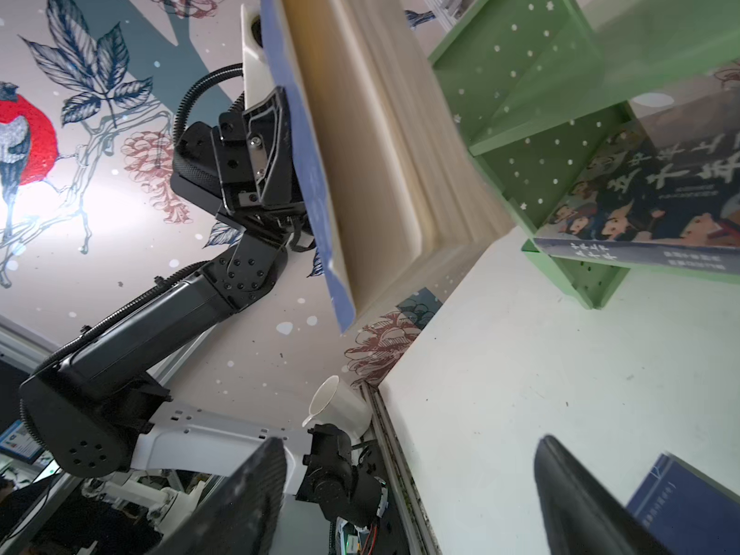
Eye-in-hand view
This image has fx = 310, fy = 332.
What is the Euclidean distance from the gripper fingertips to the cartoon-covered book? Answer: 27.9 cm
